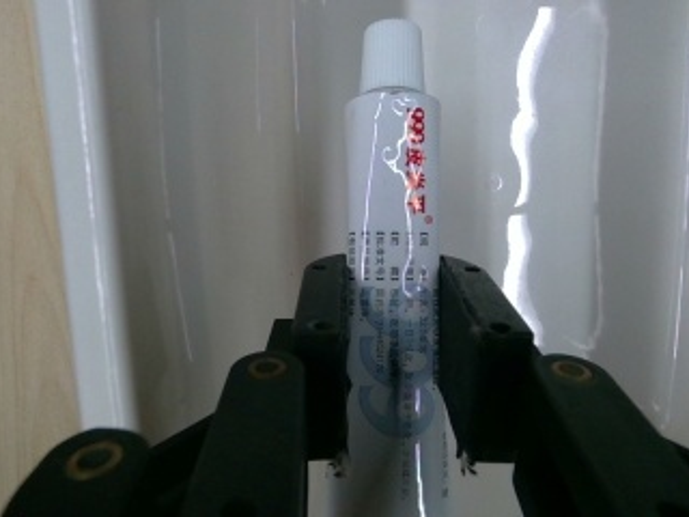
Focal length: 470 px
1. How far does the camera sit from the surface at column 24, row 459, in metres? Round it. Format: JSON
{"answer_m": 0.20}
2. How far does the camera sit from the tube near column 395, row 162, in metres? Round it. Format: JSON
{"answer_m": 0.10}
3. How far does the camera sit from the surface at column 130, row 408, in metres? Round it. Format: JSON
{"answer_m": 0.20}
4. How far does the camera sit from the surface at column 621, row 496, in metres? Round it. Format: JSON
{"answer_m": 0.05}
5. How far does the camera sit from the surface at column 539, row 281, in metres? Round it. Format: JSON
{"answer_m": 0.19}
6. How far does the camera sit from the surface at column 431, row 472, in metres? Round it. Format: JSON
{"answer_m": 0.09}
